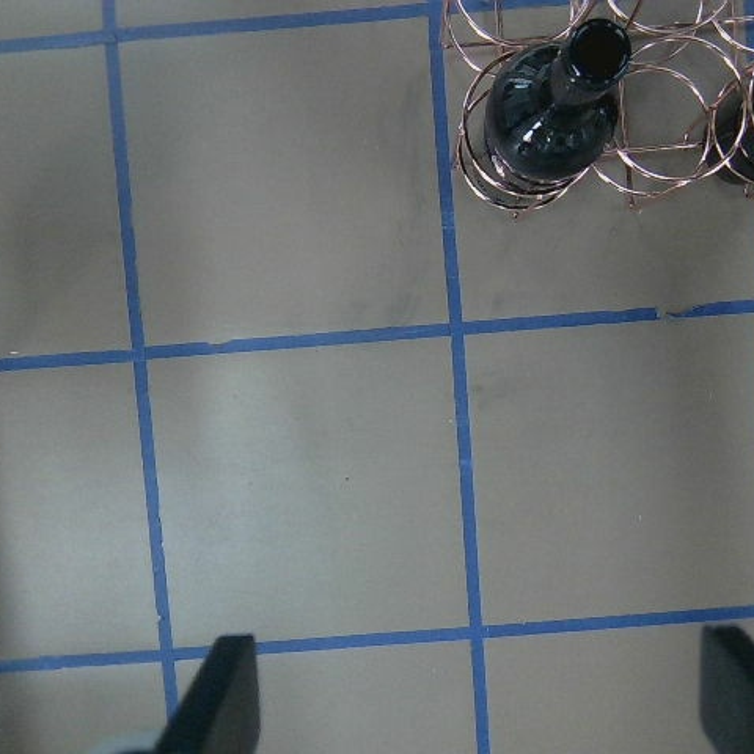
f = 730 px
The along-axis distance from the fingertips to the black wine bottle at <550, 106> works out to 21.3 cm.
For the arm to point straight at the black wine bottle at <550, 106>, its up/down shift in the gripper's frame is 17.3 cm up.
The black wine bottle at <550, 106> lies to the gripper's right.
